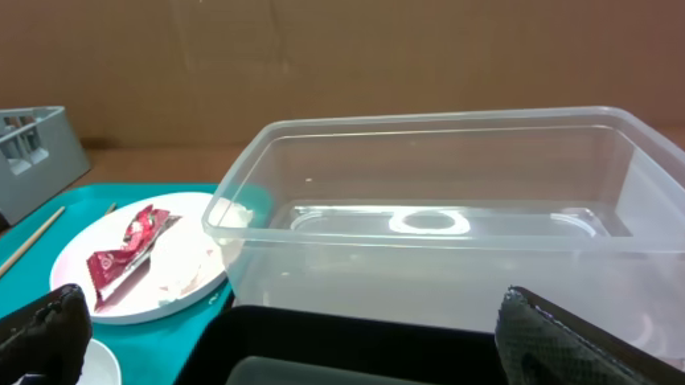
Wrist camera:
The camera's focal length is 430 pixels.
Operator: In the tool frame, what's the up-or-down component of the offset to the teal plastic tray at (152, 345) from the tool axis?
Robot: 200 millimetres down
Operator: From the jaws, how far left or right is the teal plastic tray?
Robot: 107 millimetres left
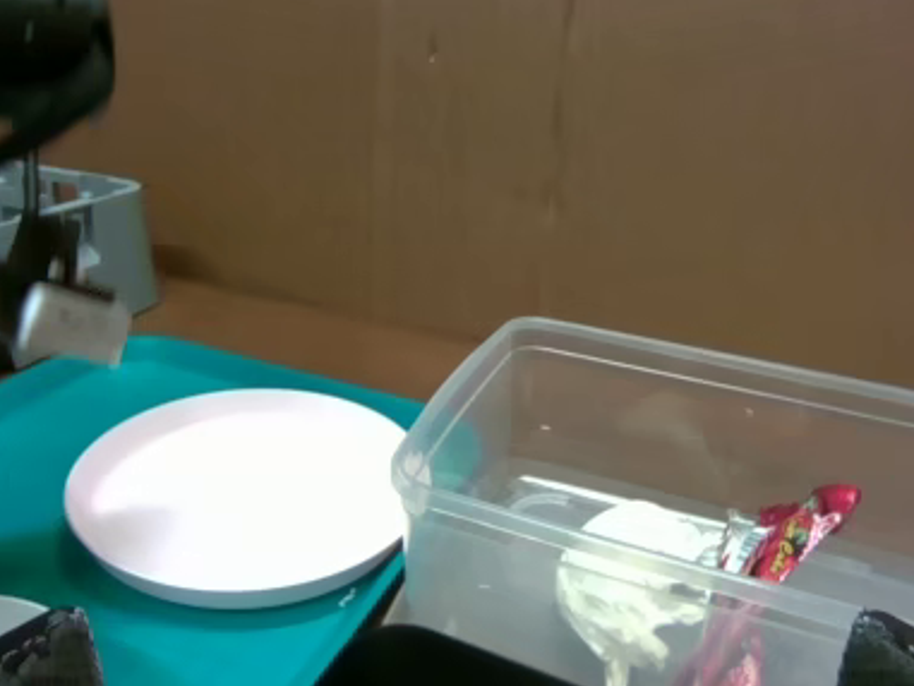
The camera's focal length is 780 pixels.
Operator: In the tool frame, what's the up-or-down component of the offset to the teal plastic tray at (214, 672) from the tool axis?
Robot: 178 millimetres down
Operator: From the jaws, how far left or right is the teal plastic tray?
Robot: 105 millimetres left
